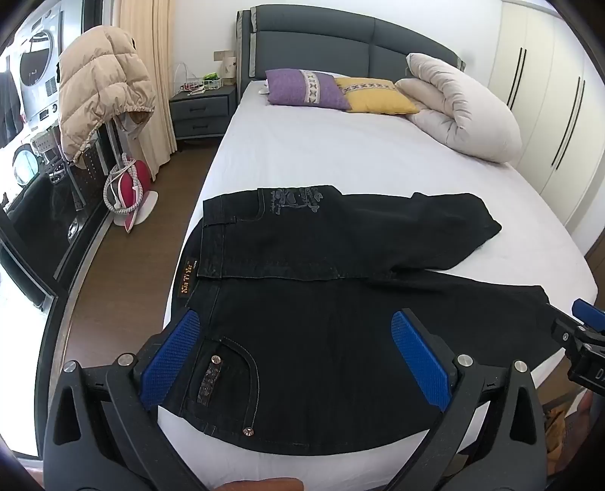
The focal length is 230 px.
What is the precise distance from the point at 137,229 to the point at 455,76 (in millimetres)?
1967

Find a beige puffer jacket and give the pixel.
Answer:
(102, 87)

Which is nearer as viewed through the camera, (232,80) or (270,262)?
(270,262)

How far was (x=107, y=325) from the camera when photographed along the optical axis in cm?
72.1

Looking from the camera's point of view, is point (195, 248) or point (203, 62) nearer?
point (195, 248)

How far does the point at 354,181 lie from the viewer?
559 mm

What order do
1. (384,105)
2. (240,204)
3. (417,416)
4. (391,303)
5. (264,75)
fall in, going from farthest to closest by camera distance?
(264,75) > (384,105) > (240,204) > (391,303) > (417,416)

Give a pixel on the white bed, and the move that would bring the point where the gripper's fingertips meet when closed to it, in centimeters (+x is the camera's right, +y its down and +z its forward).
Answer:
(321, 159), offset (7.3, -28.0, 50.0)

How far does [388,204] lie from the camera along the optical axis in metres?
0.48

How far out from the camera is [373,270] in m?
0.34

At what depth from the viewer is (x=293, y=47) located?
1.27m

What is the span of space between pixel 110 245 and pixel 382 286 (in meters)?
1.35

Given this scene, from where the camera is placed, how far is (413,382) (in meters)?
0.24

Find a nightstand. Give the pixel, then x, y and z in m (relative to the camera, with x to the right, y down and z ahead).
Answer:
(200, 110), at (-0.676, -0.959, 1.356)

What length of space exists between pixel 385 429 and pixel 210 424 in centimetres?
20.5

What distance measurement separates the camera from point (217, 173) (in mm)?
552

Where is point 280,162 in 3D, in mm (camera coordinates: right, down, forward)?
(-44, -223, 599)

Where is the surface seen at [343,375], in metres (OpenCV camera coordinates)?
(0.057, 0.159, 0.251)

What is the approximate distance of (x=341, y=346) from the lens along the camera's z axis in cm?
27.6

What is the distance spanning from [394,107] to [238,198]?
113.2 centimetres

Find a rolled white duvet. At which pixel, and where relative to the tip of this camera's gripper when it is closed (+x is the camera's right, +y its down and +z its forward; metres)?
(461, 106), offset (0.832, -0.735, 0.665)
